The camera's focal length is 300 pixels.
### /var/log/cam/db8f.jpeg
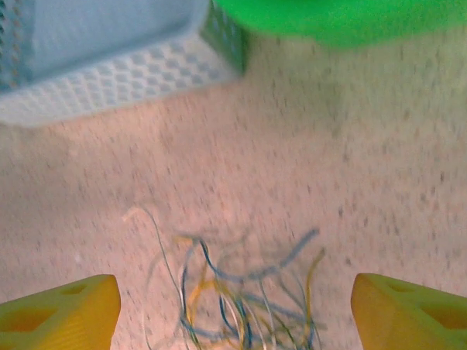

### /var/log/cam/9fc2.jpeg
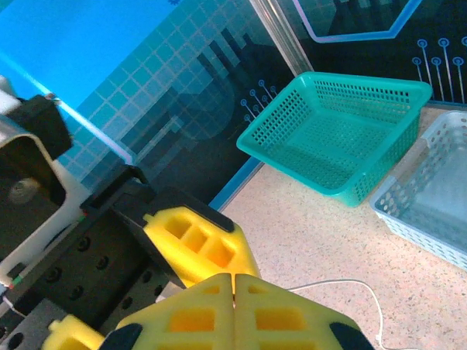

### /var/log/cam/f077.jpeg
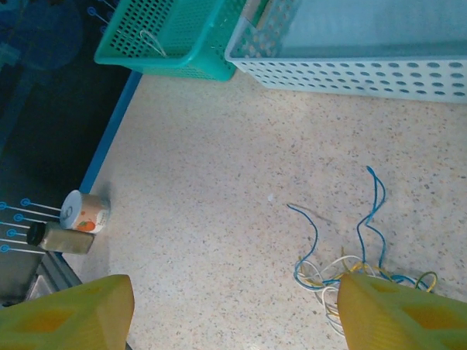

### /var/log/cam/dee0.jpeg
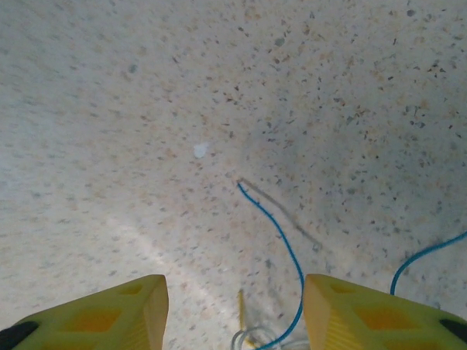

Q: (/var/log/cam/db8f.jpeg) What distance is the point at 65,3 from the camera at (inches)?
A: 13.3 inches
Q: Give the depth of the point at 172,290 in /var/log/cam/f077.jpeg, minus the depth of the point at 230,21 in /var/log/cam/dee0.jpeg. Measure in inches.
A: 10.4 inches
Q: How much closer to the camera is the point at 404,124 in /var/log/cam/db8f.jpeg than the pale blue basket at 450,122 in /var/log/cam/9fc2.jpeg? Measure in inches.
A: 11.6 inches
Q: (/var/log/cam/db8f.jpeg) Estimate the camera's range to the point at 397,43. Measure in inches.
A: 7.6 inches
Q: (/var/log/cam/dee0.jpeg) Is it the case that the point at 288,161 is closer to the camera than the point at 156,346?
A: no
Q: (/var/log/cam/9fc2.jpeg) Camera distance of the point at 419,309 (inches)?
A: 16.2 inches
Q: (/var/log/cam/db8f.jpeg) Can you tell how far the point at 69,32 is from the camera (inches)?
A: 13.0 inches
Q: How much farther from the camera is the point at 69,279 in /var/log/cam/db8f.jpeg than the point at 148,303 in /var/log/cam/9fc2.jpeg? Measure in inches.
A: 5.4 inches
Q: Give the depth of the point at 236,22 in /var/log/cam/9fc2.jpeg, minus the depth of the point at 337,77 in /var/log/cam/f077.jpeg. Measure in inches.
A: 16.4 inches
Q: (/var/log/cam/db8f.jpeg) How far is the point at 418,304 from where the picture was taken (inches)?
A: 2.8 inches
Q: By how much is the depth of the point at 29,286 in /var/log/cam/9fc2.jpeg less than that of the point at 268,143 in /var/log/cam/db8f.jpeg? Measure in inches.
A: 4.2 inches
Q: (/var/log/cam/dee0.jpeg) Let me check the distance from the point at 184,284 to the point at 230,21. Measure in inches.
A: 5.9 inches
